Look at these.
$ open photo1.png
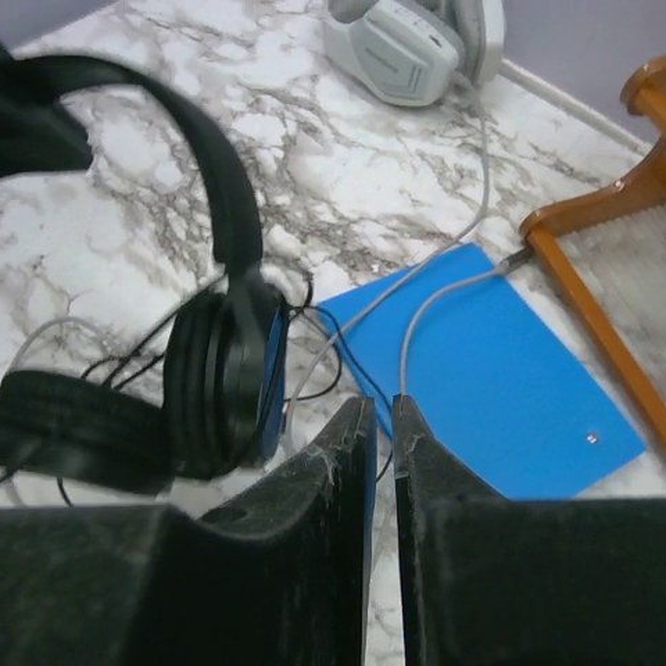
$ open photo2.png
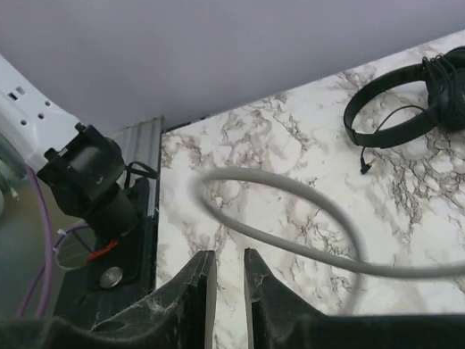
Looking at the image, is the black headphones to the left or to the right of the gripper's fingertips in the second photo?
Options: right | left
right
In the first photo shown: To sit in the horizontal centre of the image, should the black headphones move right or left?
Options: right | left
right
